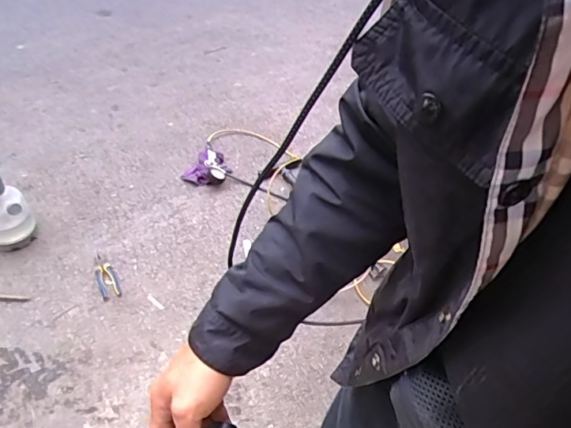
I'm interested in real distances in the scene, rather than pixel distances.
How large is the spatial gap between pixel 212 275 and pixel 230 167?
0.545m

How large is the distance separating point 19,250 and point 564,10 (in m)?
1.598

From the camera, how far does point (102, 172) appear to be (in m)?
1.756

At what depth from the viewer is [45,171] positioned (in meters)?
1.726

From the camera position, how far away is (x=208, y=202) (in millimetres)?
1759

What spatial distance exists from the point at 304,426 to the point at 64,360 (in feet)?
2.231

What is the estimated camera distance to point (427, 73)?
0.230m

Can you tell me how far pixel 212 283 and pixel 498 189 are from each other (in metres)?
1.390

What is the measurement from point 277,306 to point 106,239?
1.299 m

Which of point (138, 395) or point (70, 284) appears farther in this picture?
point (70, 284)

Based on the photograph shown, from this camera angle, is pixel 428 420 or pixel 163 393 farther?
pixel 163 393

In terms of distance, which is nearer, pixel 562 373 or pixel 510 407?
pixel 562 373

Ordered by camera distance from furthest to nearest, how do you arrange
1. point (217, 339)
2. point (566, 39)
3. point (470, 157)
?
point (217, 339), point (470, 157), point (566, 39)

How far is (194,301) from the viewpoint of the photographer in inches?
58.16

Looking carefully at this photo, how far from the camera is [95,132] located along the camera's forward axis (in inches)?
73.18

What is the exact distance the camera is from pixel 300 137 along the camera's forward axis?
2.078 metres

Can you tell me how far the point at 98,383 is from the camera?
48.86 inches

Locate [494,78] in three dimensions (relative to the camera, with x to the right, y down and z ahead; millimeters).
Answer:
(97, -63, 218)

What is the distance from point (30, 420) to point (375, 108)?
122.3 cm

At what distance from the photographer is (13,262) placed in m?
1.417

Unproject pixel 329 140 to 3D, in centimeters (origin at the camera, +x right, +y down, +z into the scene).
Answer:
(4.0, -6.6, 41.9)

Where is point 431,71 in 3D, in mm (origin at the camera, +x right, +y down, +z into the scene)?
(71, -70, 229)

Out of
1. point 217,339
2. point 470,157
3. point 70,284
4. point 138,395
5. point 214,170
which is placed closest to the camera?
point 470,157
